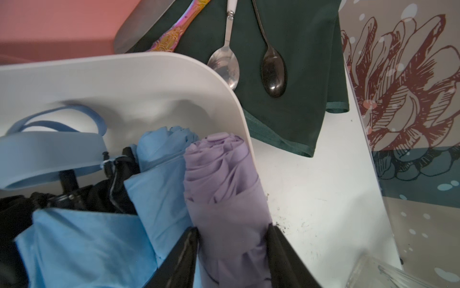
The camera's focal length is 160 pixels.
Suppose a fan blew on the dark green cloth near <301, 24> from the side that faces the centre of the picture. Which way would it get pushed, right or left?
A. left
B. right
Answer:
B.
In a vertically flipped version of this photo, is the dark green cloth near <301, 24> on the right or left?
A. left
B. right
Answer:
B.
